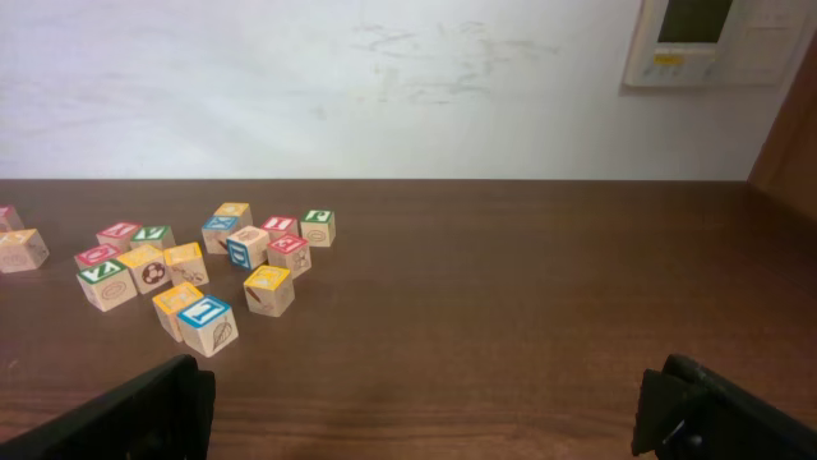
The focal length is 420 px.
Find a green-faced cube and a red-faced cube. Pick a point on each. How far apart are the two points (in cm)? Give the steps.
Green-faced cube: pixel (106, 281), depth ≈ 35.5 cm
Red-faced cube: pixel (287, 249), depth ≈ 39.5 cm
Difference across the image ≈ 14.9 cm
Depth difference = 39.5 − 35.5 = 4.0 cm
Straight-line distance = √(difference across the image² + depth difference²) = √(14.9² + 4.0²) = 15.4 cm
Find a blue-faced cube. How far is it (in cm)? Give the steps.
Position in the image: (208, 327)
Edge pixels: (185, 340), (231, 310)
Span in pixels = √((231 − 185)² + (340 − 310)²) = 55 px
Actual span ≈ 4.1 cm
Depth = focal length × actual span ÷ span in pixels = 420 × 4.1 ÷ 55 = 31.3 cm
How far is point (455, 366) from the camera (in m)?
0.315
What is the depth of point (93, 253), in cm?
38.6
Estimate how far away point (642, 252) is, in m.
0.462
